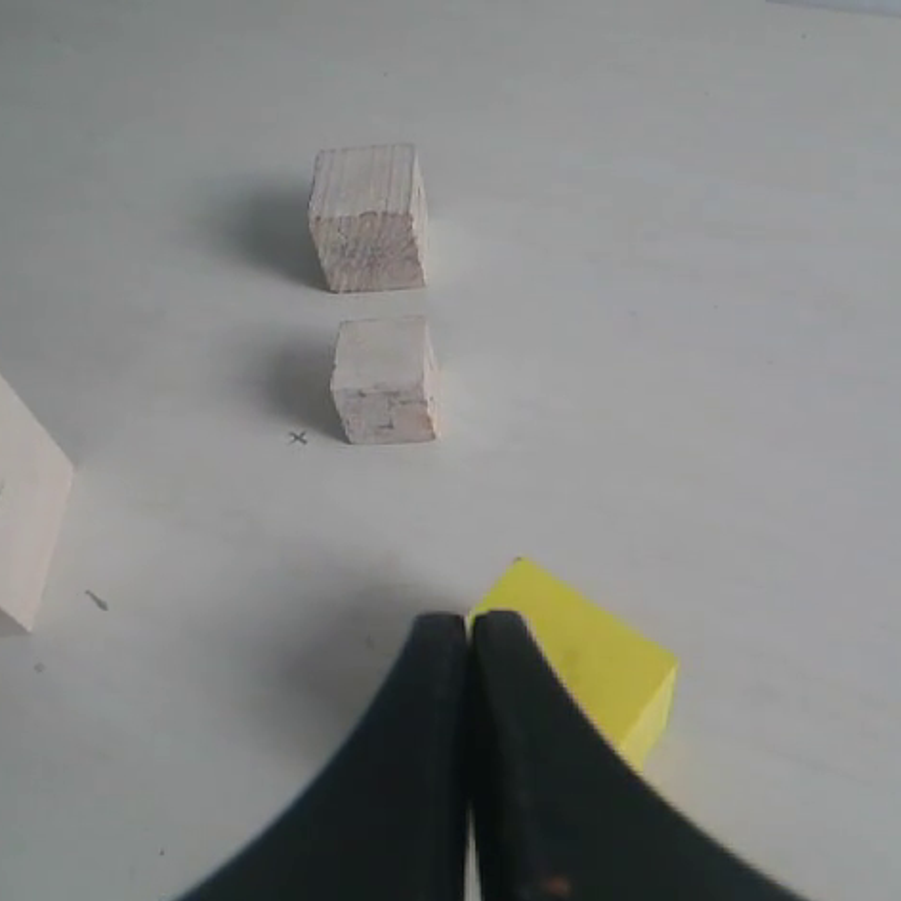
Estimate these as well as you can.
To touch the smallest pale wooden cube near [386, 371] and then the yellow cube near [619, 676], should the gripper travel to the right or left?
a) left
b) right
b

If the arm carries something sideways from the small wooden cube near [369, 199] to the yellow cube near [619, 676], which direction does it move across the picture, right or left?
a) left
b) right
b

Starting a slow upward pan at the bottom of the picture, which would a viewer see before the other: the yellow cube near [619, 676] or the smallest pale wooden cube near [386, 371]?
a) the smallest pale wooden cube
b) the yellow cube
b

Suppose one were moved onto the camera's line of sight to the other, both keeping their distances. Which of the yellow cube near [619, 676] or the small wooden cube near [369, 199] would do the blocking?
a) the small wooden cube
b) the yellow cube
b

Under the convention that brightness falls off with distance from the lens in a depth image, which object shows up more dimly, the small wooden cube near [369, 199] or the yellow cube near [619, 676]?
a) the small wooden cube
b) the yellow cube
a

